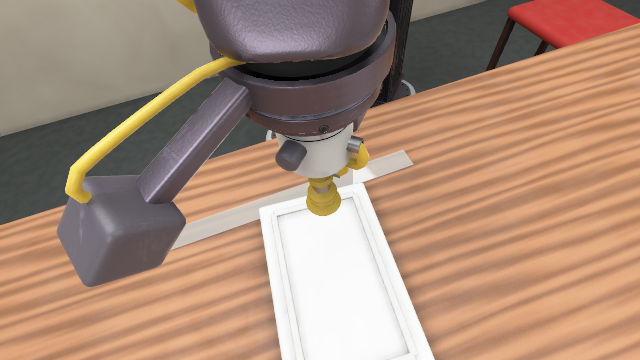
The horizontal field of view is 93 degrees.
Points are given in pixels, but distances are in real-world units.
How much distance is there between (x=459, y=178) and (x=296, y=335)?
0.929ft

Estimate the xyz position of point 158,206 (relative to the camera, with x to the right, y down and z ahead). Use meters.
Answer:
(-0.049, 0.008, 0.093)

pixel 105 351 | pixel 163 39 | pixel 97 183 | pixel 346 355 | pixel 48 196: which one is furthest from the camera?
pixel 163 39

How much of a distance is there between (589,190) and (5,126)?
238.2cm

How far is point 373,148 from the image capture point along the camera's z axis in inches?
17.74

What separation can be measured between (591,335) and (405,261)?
183 mm

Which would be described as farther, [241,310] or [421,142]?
[421,142]

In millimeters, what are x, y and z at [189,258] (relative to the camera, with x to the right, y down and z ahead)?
(-159, 96, 373)

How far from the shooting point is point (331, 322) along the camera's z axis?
30.6 cm

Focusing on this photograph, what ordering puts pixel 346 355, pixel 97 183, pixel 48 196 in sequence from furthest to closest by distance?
pixel 48 196 > pixel 346 355 > pixel 97 183

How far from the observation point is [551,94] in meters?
0.486

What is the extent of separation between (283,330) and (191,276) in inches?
5.21

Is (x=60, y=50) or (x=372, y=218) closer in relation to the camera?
(x=372, y=218)

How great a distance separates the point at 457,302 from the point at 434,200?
0.125 m

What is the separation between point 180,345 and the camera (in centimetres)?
31.8

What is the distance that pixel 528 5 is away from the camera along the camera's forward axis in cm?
113.8

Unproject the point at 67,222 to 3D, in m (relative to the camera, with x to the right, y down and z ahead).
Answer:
(-0.072, 0.012, 0.087)

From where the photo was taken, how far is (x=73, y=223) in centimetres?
8.5

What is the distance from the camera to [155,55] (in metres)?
1.613

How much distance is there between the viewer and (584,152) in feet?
1.372

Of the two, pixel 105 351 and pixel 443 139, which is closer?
pixel 105 351

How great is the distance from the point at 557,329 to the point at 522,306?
33 millimetres

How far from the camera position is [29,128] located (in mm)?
1675
